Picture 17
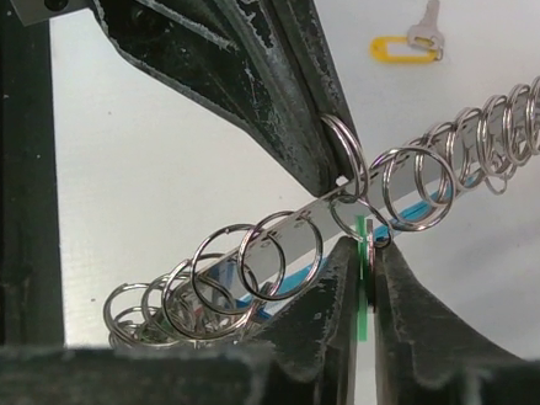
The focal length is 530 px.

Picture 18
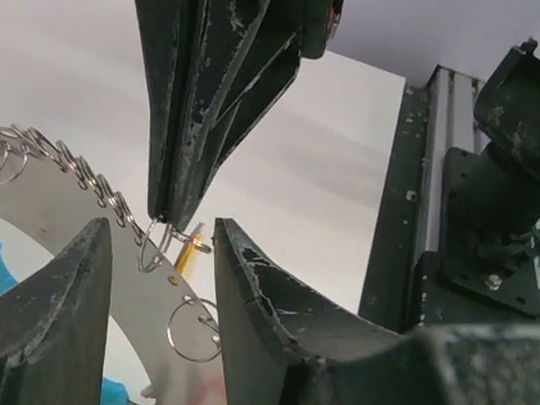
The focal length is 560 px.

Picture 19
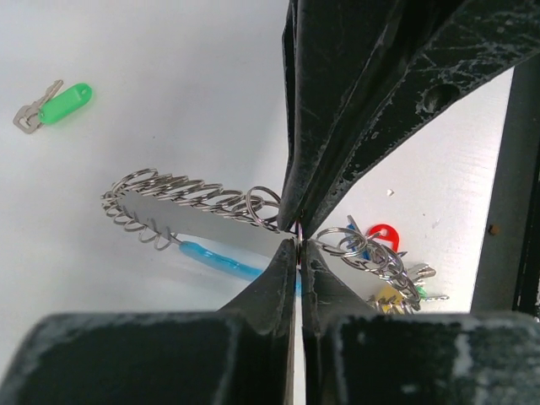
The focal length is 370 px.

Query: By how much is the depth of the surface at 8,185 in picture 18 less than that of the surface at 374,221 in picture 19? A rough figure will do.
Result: 59 mm
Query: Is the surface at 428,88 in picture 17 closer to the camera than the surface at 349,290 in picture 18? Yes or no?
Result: Yes
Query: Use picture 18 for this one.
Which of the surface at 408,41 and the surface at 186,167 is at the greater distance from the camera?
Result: The surface at 408,41
